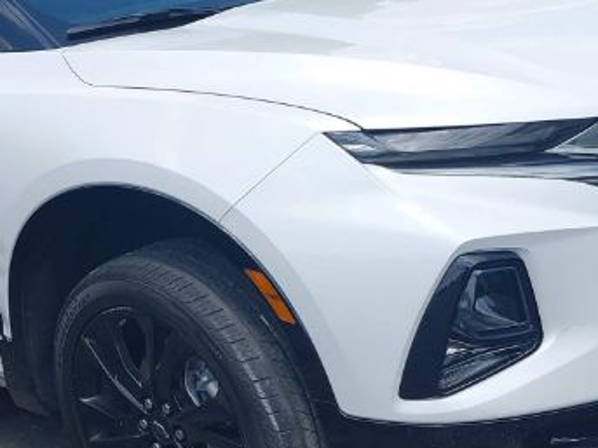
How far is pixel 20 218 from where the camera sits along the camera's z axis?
317cm

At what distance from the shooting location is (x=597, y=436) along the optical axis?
8.88ft

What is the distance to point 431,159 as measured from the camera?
103 inches

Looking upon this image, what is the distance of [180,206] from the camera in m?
2.87

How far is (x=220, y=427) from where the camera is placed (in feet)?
9.59

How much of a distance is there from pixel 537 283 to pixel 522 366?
0.57 feet

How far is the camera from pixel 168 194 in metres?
2.84

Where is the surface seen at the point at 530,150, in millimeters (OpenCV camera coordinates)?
(464, -148, 2646)

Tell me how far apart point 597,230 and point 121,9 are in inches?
59.5

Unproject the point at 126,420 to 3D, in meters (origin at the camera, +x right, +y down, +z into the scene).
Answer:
(-0.42, 0.48, 3.12)

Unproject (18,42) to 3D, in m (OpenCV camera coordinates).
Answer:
(-0.73, -0.47, 3.29)

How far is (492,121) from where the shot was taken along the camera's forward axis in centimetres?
263

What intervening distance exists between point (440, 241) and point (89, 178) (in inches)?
35.0

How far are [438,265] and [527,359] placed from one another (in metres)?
0.28

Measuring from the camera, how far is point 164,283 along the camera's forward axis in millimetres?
2878

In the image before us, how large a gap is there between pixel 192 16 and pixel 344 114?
94 centimetres

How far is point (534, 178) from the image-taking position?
2.62 meters

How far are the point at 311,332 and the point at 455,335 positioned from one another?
0.97 ft
